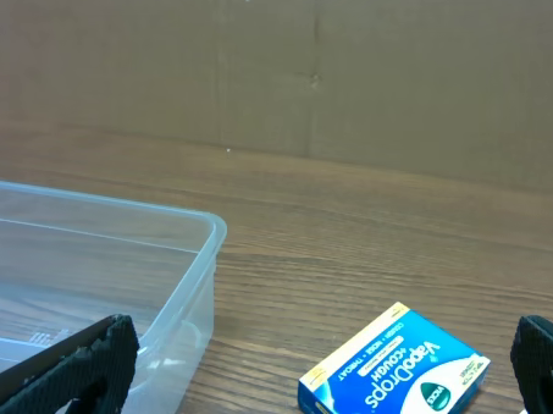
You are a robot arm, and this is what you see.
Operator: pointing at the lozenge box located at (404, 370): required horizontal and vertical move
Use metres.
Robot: 0.057 meters right and 0.148 meters down
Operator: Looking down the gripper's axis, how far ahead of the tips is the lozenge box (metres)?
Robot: 0.120 meters
